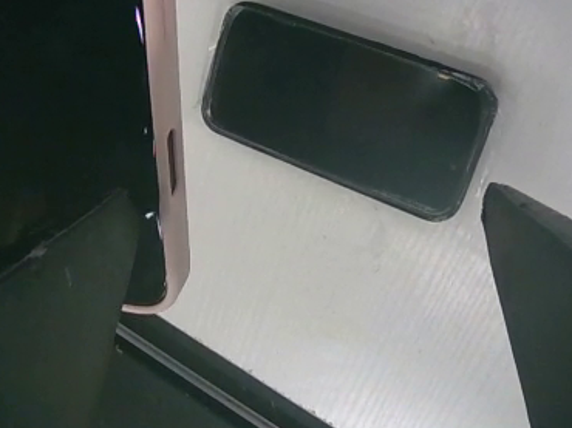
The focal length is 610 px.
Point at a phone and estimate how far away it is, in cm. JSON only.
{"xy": [370, 116], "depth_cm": 30.6}
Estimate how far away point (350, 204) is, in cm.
32.7
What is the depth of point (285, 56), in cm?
31.9
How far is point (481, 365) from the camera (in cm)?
31.3
